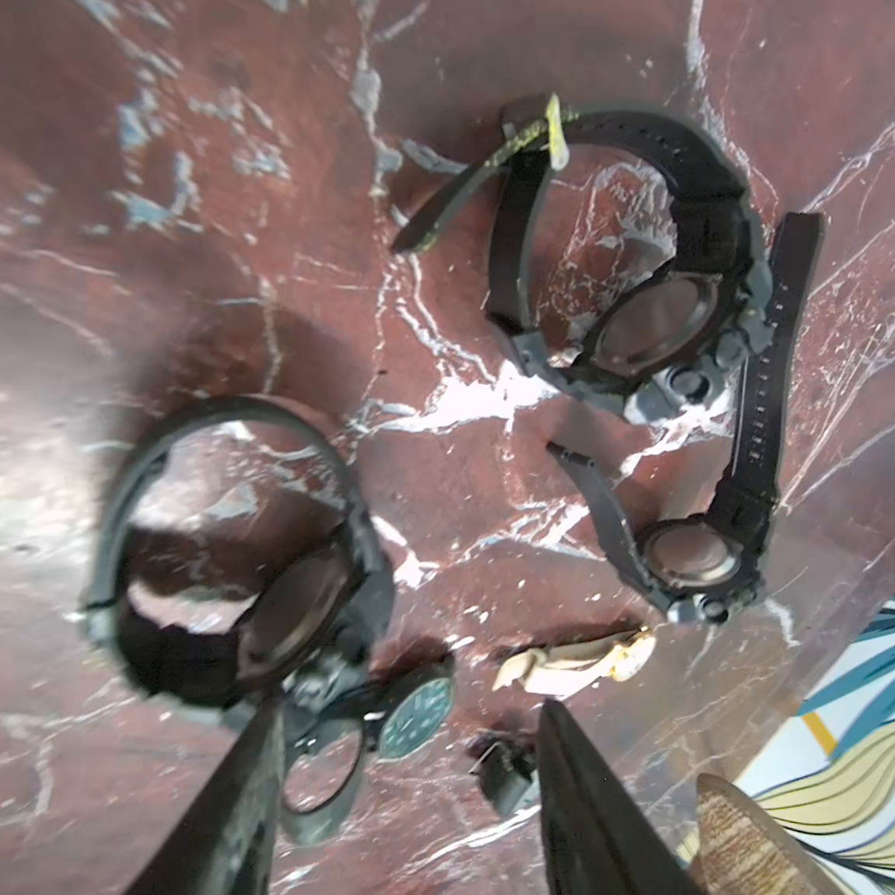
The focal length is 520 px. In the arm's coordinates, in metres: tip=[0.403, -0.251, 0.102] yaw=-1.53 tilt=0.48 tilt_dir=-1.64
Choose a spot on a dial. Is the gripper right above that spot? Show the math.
Dial: pixel (413, 721)
Going straight down, the gripper lands at: (287, 483)
Offset right in the image ≈ 0.034 m
Offset up in the image ≈ -0.114 m
Image right, in the arm's axes = (cos(yaw), sin(yaw)) = (cos(-1.53), sin(-1.53)) = (0.041, -0.999)
Image up, in the arm's axes = (-sin(yaw), cos(yaw)) = (0.999, 0.041)
Move = offset right · image right + offset up · image up = 0.034 · (0.041, -0.999) + (-0.114) · (0.999, 0.041) = (-0.112, -0.039) m
New position = tip + move = (0.403, -0.251) + (-0.112, -0.039) = (0.291, -0.290) m
Distance to move = √((-0.112)² + (-0.039)²) = 0.119 m
Lined up (within 0.02 m)? 0.119 ≥ 0.02, so no
